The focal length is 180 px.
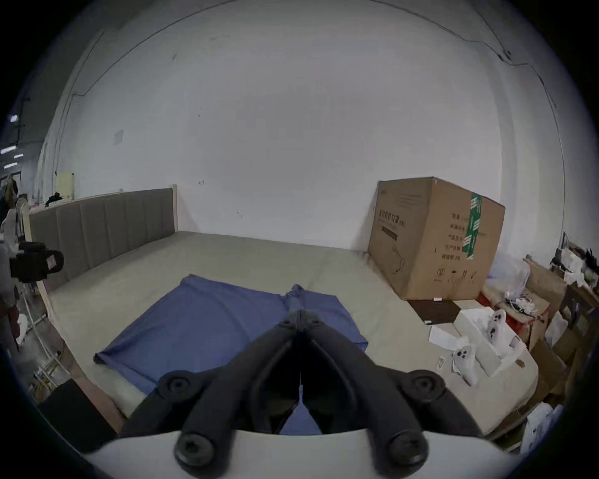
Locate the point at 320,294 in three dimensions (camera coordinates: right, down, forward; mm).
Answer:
(77, 202, 626)

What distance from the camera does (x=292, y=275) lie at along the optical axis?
0.758 m

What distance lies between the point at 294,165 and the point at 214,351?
1076mm

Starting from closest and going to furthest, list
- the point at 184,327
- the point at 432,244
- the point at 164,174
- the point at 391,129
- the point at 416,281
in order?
the point at 184,327, the point at 432,244, the point at 416,281, the point at 391,129, the point at 164,174

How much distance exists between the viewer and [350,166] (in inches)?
41.88

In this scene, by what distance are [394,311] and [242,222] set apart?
3.511ft

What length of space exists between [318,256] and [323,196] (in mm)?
399

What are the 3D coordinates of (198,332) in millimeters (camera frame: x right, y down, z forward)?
(-267, 244, 377)

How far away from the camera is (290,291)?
2.035 feet

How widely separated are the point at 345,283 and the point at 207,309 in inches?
21.55

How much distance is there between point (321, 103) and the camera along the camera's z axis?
95.0cm

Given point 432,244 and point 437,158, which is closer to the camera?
point 432,244

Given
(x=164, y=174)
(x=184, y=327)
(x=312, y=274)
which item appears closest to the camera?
(x=184, y=327)

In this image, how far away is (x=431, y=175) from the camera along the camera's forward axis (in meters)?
1.007

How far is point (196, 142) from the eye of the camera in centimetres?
106.9

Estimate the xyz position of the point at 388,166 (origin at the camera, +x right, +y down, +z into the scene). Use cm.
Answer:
(60.2, -49.6, 103.5)

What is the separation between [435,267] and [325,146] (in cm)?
93.8

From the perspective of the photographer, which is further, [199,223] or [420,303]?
[199,223]

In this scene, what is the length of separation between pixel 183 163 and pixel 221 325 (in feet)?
4.246

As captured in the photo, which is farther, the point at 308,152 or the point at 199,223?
the point at 199,223

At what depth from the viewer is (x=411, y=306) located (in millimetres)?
574

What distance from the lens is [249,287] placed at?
631 millimetres

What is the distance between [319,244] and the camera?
121.9cm
